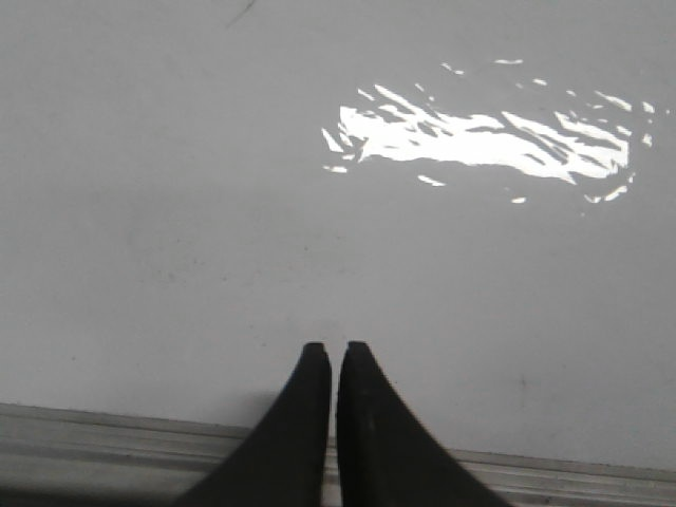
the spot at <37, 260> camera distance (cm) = 15
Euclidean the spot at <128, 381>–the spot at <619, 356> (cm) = 14
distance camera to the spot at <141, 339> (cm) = 15
